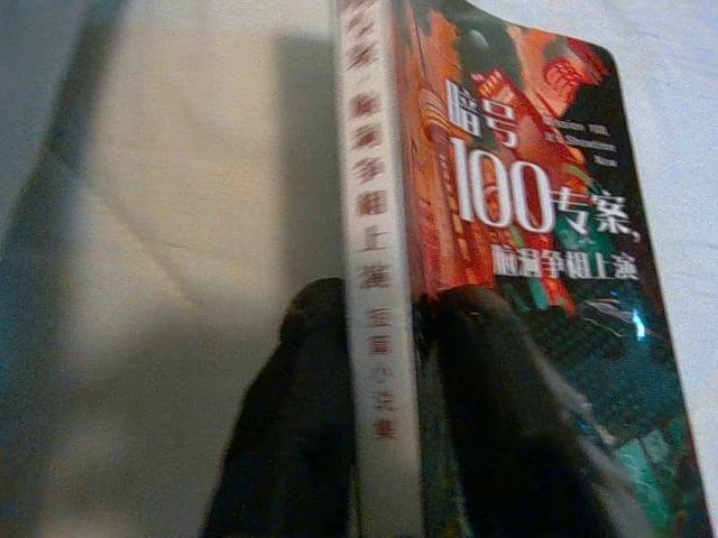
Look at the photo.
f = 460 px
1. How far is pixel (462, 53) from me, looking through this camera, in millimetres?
approx. 146 millimetres
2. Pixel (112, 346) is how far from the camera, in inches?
approx. 4.6 inches
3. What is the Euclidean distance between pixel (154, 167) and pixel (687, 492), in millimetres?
approx. 180 millimetres
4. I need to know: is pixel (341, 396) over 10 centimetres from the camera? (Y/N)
N
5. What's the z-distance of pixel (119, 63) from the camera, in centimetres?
approx. 13.9 centimetres
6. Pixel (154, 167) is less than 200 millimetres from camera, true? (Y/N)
Y
